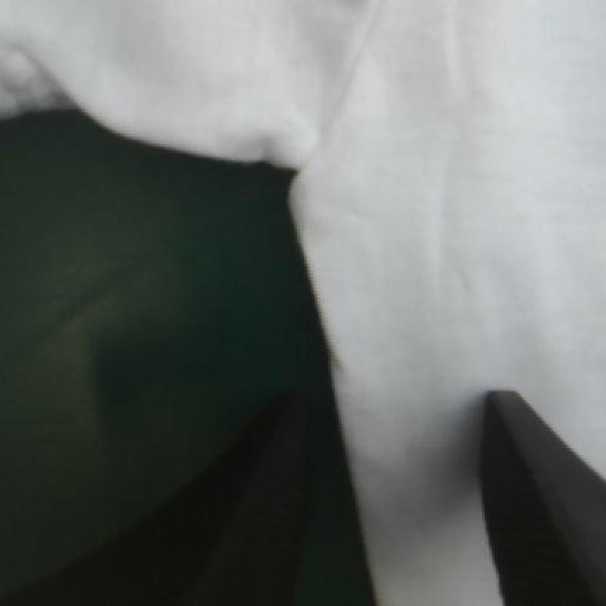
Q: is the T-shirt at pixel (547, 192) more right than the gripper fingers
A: yes
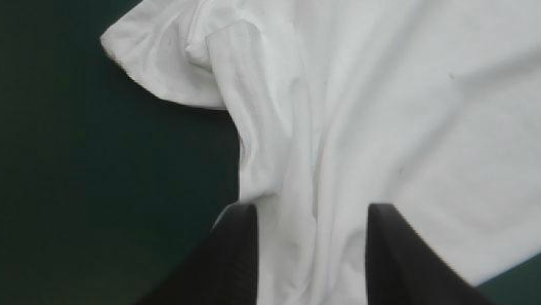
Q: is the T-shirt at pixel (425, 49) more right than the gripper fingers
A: yes
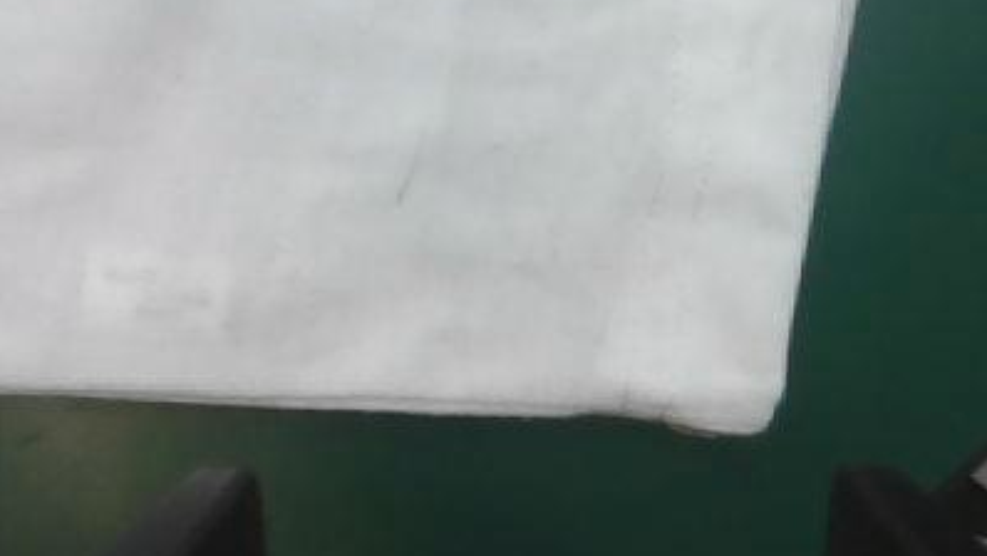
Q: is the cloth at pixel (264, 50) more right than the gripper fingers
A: no
